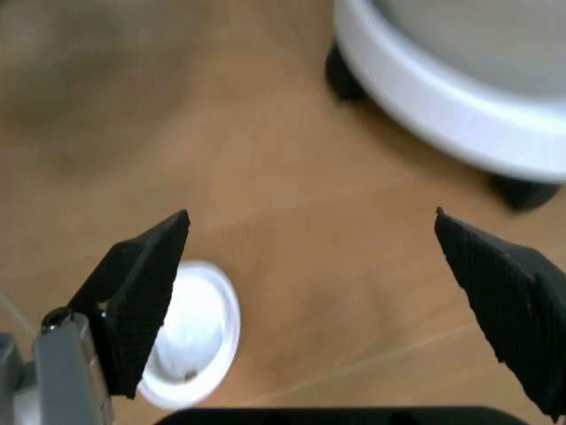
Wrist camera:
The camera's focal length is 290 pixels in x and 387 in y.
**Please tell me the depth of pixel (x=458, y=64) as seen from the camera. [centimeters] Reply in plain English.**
Somewhere near 26.2 cm.

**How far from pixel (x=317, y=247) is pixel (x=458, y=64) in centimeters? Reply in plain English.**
They're about 18.2 cm apart.

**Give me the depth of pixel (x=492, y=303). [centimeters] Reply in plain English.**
Looks like 8.8 cm.

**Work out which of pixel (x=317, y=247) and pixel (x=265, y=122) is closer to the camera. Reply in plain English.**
Pixel (x=317, y=247).

